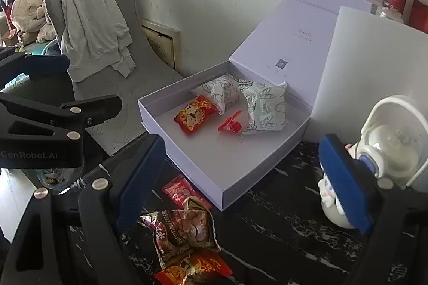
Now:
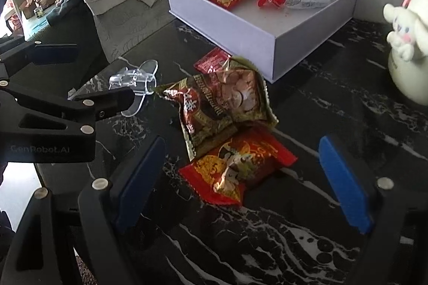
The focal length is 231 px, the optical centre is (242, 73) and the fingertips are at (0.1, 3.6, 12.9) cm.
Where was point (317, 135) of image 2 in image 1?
[251, 252]
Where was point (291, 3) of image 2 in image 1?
[247, 130]
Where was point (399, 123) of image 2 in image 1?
[321, 242]
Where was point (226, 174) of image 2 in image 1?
[185, 280]
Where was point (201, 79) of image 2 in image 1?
[167, 215]
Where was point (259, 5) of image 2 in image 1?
[219, 130]
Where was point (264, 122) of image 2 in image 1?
[212, 248]
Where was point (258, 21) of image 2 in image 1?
[216, 147]
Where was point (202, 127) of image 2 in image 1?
[169, 251]
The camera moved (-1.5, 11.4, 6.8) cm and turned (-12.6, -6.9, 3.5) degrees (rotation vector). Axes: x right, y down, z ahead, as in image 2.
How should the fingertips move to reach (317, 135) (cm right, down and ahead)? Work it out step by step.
Match in image 1: (251, 252)
Lens distortion: too large to triangulate
Estimated depth ≈ 19.7 cm
Right of the camera ≈ 6.8 cm
Down from the camera ≈ 5.6 cm
Offset = (right, down, depth) - fingertips = (6.8, 5.6, 19.7) - (0.1, 3.6, 12.9) = (6.7, 2.0, 6.8) cm
Between the fingers? no
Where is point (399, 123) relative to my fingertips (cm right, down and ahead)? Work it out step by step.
Match in image 1: (321, 242)
Lens distortion: too large to triangulate
Estimated depth ≈ 19.4 cm
Right of the camera ≈ 16.3 cm
Down from the camera ≈ 5.2 cm
Offset = (right, down, depth) - fingertips = (16.3, 5.2, 19.4) - (0.1, 3.6, 12.9) = (16.2, 1.6, 6.5) cm
Between the fingers? no
